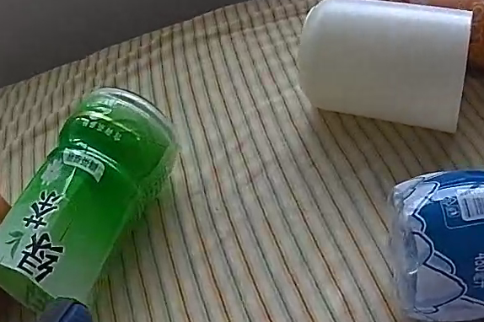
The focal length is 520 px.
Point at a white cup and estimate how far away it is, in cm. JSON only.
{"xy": [369, 58], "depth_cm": 28.0}
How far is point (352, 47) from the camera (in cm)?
28.2
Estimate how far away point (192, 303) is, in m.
0.245
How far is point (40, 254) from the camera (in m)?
0.204
